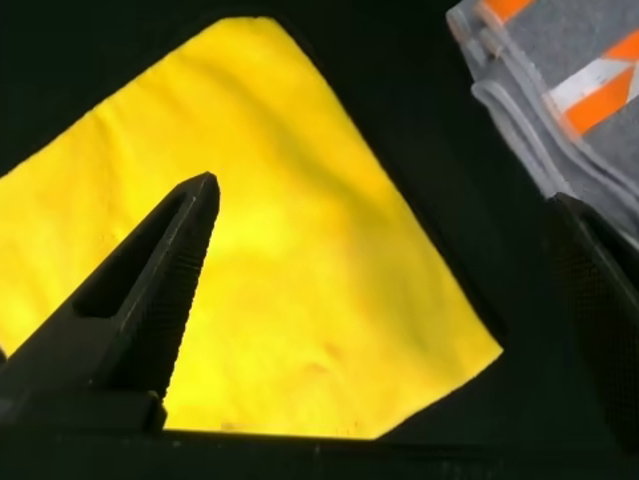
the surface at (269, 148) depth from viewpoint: 26.8cm.
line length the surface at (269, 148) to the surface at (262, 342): 12.2cm.
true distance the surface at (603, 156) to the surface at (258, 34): 21.8cm.
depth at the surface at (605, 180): 22.9cm.
